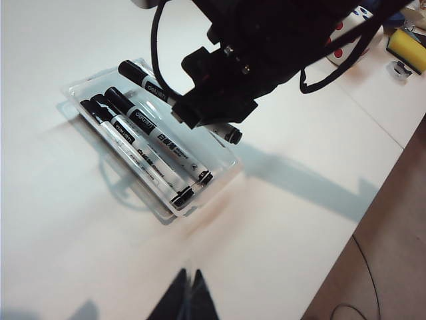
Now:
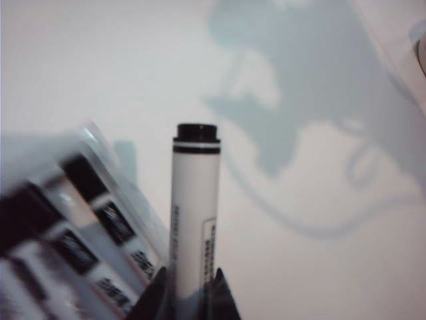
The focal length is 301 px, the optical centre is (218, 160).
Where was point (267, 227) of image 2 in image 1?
[246, 129]
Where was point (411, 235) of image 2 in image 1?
[341, 141]
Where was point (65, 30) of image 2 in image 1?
[114, 35]
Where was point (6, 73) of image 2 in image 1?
[89, 51]
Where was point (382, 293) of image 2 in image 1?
[329, 170]
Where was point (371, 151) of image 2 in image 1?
[302, 97]
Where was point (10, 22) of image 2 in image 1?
[86, 30]
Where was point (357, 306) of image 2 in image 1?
[313, 175]
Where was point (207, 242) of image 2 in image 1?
moved
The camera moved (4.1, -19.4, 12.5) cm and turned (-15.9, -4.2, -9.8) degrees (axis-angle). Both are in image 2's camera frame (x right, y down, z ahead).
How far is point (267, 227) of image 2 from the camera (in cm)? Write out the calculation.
In image 1: (246, 129)
Lens distortion: small
With the camera's turn undone = (246, 129) rotated by (15.9, 4.2, 9.8) degrees = (284, 47)
Shift in y = 47 - 227 = -180 px
Pixels from centre = 47 - 160 = -113 px
Depth = (focal length * move down - pixels from centre * move ahead) / shift = (301 * (-19.4) - (-113) * 12.5) / (-180) = (-5839.4 - (-1412.5)) / (-180) = -4426.9 / (-180) = 24.6 cm
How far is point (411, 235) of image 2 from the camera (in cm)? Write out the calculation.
In image 1: (341, 141)
Lens distortion: small
With the camera's turn undone = (341, 141) rotated by (15.9, 4.2, 9.8) degrees = (384, 77)
Shift in y = 77 - 235 = -158 px
Pixels from centre = 77 - 160 = -83 px
Depth = (focal length * move down - pixels from centre * move ahead) / shift = (301 * (-19.4) - (-83) * 12.5) / (-158) = (-5839.4 - (-1037.5)) / (-158) = -4801.9 / (-158) = 30.4 cm
